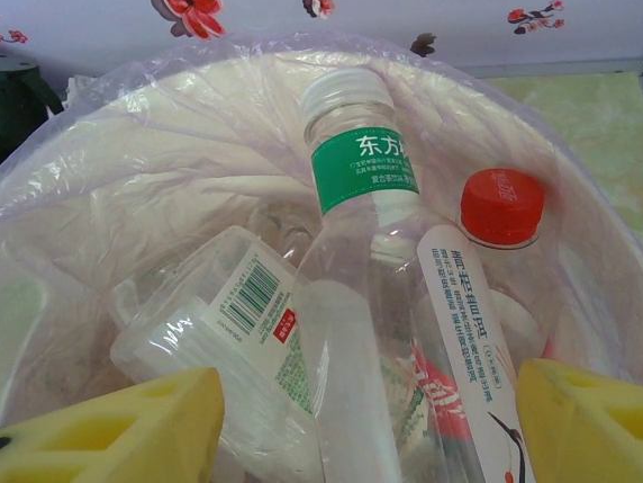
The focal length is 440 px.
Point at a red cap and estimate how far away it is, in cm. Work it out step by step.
Pixel: (504, 200)
Opposite edges: (461, 207), (543, 207)
Size in pixels = 543 - 461 = 82 px
Actual size ~ 3.0 cm
Depth = focal length * actual size / size in pixels = 440 * 3.0 / 82 = 16.1 cm
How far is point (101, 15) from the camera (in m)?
0.545
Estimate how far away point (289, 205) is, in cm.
26.6
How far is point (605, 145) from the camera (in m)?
0.500
